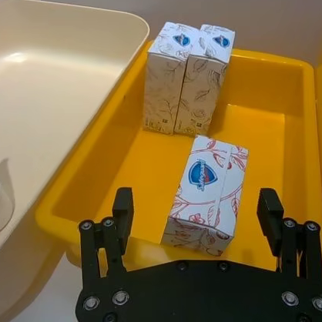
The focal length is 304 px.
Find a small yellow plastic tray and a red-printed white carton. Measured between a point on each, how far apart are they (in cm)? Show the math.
Small yellow plastic tray: pixel (264, 125), depth ≈ 34.7 cm
Red-printed white carton: pixel (206, 192), depth ≈ 16.4 cm
Offset across the image ≈ 9.4 cm
Depth offset = 34.7 - 16.4 = 18.3 cm
Distance = sqrt(offset across the image^2 + depth offset^2) = sqrt(9.4^2 + 18.3^2) = 20.6 cm
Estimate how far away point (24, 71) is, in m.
0.416
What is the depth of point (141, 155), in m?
0.313
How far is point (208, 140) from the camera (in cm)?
18.9
